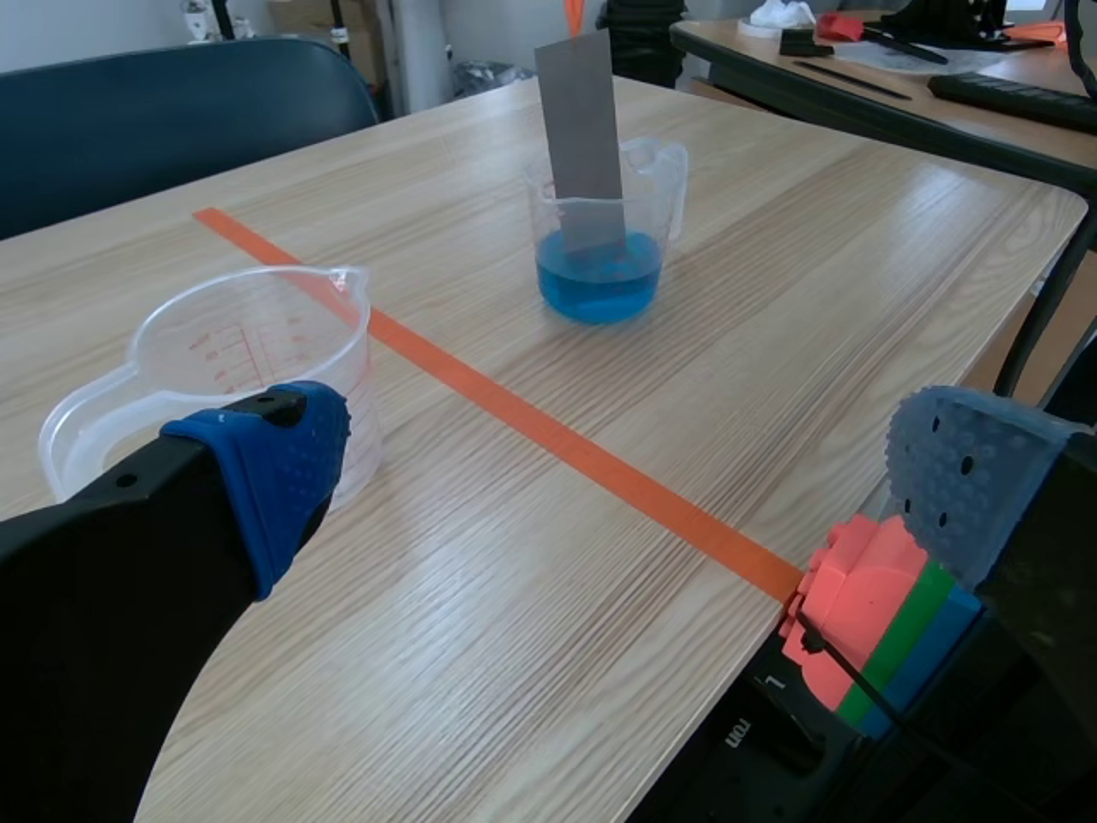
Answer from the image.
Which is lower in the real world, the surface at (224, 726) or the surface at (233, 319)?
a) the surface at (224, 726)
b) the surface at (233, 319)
a
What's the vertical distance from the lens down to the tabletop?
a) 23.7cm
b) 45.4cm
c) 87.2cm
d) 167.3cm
a
